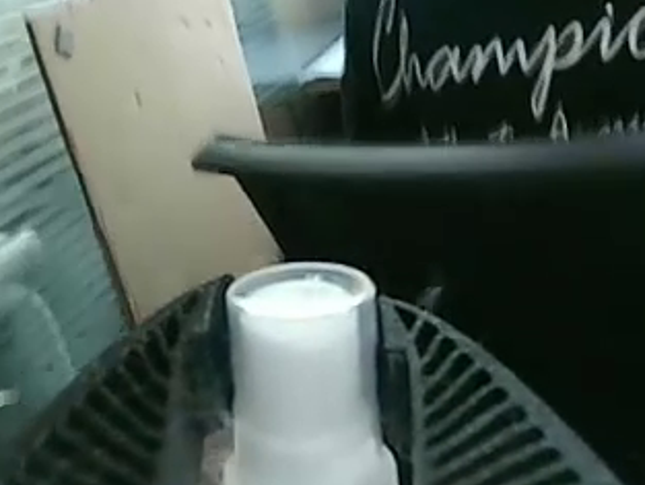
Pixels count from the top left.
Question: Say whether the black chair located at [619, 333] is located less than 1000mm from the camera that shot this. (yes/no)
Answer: Yes.

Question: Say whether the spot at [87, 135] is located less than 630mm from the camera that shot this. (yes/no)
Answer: No.

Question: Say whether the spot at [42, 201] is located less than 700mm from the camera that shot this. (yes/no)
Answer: No.

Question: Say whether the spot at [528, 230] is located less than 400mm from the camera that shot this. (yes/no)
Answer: No.

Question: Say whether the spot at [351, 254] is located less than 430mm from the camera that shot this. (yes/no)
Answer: No.

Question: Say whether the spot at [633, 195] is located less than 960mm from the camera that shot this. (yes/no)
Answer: Yes.

